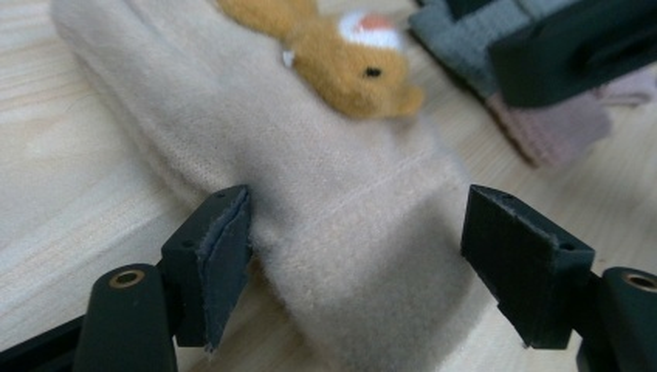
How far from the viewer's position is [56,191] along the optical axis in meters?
0.105

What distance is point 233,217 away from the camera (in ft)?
0.251

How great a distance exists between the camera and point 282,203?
0.085 meters

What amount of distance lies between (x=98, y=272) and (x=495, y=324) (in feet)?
0.478

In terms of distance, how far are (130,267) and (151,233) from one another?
0.051 m

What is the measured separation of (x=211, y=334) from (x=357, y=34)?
7.9 cm

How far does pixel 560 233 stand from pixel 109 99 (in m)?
0.133

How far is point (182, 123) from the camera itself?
87 mm

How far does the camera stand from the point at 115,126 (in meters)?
0.119

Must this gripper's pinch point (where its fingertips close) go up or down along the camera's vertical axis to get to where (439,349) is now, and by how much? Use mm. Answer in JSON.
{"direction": "down", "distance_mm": 34}

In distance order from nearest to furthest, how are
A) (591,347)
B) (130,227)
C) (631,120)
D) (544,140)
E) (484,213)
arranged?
(591,347)
(484,213)
(130,227)
(544,140)
(631,120)

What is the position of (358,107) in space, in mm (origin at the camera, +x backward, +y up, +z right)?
(-91, 21, 8)

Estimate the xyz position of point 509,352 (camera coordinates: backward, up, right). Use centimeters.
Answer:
(-13.4, -6.7, 7.3)

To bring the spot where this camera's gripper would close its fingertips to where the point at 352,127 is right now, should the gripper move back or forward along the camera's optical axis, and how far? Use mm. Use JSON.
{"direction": "back", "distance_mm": 18}

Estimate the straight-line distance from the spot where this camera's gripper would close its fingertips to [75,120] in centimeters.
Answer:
10.2

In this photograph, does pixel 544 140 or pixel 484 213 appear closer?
pixel 484 213

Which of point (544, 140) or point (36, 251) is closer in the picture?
point (36, 251)

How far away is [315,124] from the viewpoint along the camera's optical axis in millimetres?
90

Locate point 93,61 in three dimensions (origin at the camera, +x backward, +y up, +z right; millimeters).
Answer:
(-93, 35, -65)

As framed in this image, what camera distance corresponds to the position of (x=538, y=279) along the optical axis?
6.9cm

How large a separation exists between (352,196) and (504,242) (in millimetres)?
38

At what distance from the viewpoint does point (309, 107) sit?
91 millimetres

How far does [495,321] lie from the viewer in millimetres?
138

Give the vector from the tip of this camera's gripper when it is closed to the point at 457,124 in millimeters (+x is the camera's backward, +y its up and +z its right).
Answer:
(-66, 40, 59)

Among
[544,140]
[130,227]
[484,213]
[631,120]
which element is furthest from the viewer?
[631,120]

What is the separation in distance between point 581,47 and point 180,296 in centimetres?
10.9

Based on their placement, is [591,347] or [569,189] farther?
[569,189]
